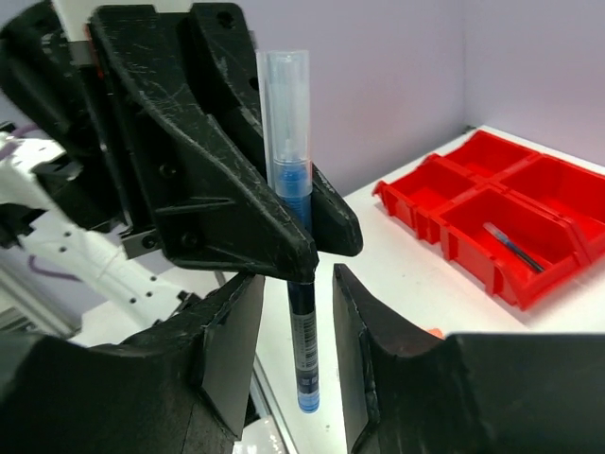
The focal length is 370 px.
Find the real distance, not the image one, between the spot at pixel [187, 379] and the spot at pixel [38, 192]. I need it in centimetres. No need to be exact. 34 centimetres
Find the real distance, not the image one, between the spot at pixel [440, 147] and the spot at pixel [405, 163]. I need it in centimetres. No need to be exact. 9 centimetres
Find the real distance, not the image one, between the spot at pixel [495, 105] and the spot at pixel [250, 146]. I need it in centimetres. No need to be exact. 85 centimetres
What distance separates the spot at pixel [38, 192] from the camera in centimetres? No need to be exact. 32 centimetres
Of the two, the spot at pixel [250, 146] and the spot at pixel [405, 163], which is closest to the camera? the spot at pixel [250, 146]
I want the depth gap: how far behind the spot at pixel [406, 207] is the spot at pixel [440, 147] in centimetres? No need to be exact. 22 centimetres
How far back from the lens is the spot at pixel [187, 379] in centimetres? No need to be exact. 6 centimetres
